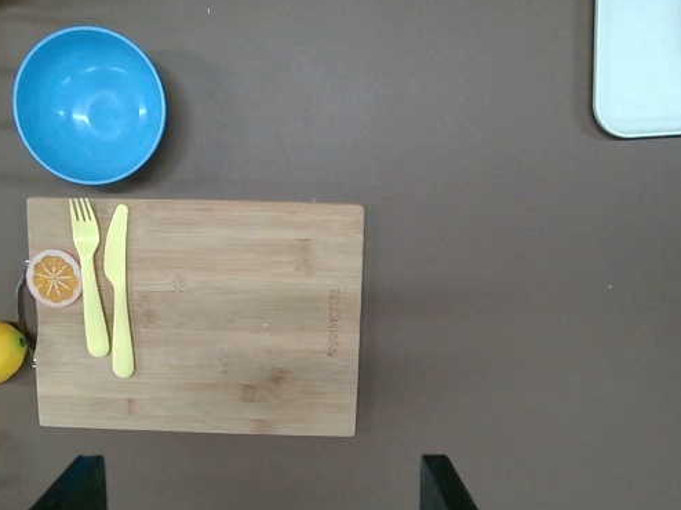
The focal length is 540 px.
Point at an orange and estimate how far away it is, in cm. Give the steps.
Position in the image: (53, 272)
Edges: (53, 250), (53, 306)
Size in the image = 306 - 250 = 56 px
Actual size ~ 5.7 cm
Depth = focal length * actual size / size in the image = 540 * 5.7 / 56 = 55.0 cm
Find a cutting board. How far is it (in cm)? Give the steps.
Position in the image: (246, 287)
Edges: (38, 309), (359, 321)
Size in the image = sqrt((359 - 38)**2 + (321 - 309)**2) = 321 px
Actual size ~ 32.1 cm
Depth = focal length * actual size / size in the image = 540 * 32.1 / 321 = 54.0 cm
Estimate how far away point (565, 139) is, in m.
0.511
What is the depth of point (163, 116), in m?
0.474
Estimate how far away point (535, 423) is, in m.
0.554
